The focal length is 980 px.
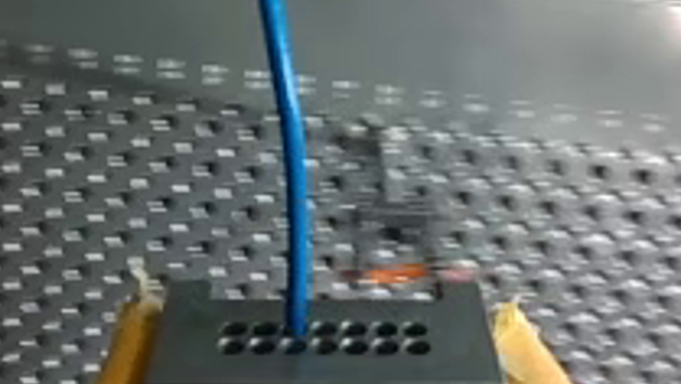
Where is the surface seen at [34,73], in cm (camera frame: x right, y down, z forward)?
(-13.9, -5.4, 44.3)

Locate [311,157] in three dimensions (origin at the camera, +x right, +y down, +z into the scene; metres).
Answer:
(-0.014, -0.016, 0.454)

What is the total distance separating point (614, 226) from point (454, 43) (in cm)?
11.5

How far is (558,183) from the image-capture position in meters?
0.457

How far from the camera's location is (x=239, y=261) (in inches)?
18.50

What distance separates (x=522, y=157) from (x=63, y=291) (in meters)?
0.230

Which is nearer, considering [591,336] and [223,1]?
[223,1]

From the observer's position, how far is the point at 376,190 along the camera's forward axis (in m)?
0.459

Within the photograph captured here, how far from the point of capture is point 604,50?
1.440 feet

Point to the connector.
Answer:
(324, 356)

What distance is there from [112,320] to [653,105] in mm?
275

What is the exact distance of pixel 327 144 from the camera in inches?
17.82

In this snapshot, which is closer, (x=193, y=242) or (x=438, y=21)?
(x=438, y=21)

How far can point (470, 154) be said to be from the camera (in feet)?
1.494

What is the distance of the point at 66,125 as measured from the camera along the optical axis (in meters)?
0.450

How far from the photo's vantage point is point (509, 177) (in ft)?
1.497

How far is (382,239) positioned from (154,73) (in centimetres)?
13.1
